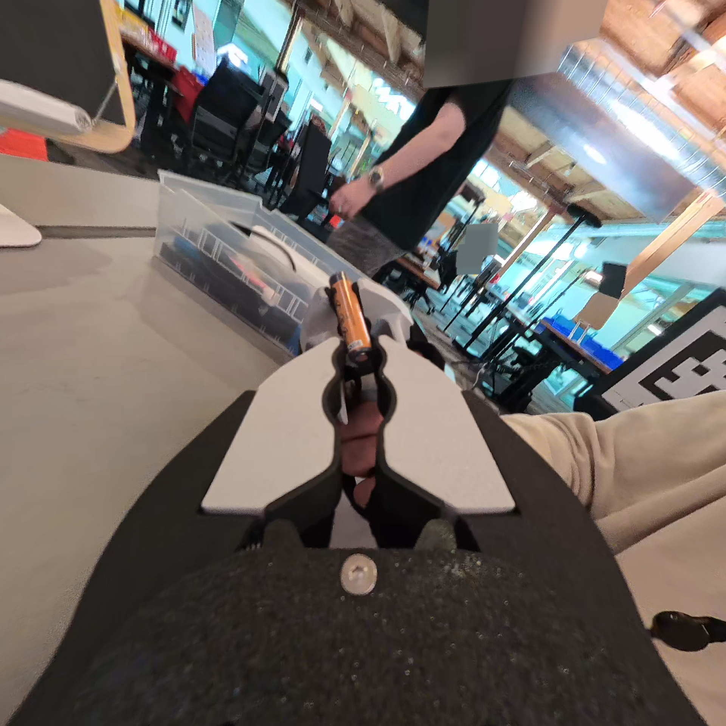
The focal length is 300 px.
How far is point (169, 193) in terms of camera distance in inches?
14.09

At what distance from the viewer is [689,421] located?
358mm

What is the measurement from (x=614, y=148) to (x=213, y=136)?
408.9 centimetres

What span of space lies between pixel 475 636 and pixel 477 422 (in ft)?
0.16

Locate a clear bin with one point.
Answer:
(220, 231)

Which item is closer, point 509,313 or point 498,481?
point 498,481

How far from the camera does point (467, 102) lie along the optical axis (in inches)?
36.30

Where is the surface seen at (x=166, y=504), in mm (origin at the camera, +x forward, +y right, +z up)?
(63, -41, -29)

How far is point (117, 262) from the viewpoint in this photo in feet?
1.15

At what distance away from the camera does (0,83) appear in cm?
20.1

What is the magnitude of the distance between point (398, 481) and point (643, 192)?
500.8cm

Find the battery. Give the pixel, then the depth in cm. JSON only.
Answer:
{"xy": [351, 320], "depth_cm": 12.7}

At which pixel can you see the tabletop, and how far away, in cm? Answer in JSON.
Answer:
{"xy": [98, 353], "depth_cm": 24.9}

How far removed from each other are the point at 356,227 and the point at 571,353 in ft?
6.39

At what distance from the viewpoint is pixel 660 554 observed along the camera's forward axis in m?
0.30

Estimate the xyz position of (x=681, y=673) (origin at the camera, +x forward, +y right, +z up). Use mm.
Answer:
(251, 263, -256)

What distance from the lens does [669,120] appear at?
8.970 feet

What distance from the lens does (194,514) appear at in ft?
0.20

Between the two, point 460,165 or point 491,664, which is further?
point 460,165

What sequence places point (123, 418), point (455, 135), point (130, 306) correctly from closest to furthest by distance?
point (123, 418) < point (130, 306) < point (455, 135)
